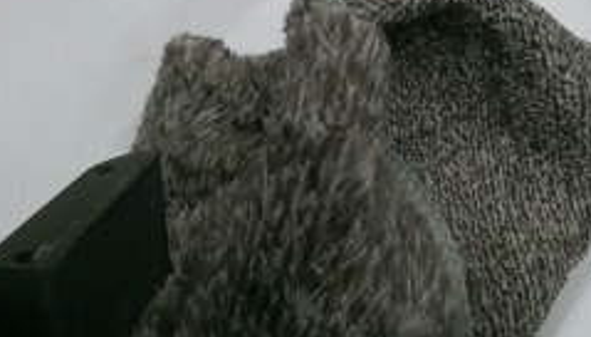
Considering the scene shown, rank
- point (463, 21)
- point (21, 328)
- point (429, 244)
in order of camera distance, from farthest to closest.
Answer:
point (463, 21) > point (429, 244) > point (21, 328)

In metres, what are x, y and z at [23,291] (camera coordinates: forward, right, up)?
(0.063, -0.031, -0.014)

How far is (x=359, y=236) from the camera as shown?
90 millimetres

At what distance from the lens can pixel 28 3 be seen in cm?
19.6

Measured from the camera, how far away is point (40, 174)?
168 millimetres

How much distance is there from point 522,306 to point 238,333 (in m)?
0.080

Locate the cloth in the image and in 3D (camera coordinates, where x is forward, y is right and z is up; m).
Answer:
(406, 152), at (0.151, 0.032, 0.005)

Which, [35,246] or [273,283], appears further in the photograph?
[273,283]

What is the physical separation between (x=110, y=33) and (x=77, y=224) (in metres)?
0.136

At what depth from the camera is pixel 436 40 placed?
0.477 feet

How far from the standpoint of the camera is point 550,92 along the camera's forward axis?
13.5 cm

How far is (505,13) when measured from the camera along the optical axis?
12.9 centimetres

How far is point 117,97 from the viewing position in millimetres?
179

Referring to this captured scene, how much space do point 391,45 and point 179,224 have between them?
3.25 inches

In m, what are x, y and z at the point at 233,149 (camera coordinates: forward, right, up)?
(0.134, -0.015, 0.005)

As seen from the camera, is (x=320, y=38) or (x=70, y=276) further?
(x=320, y=38)

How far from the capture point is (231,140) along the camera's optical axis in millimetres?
136

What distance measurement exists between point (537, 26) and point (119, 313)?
11.5 cm
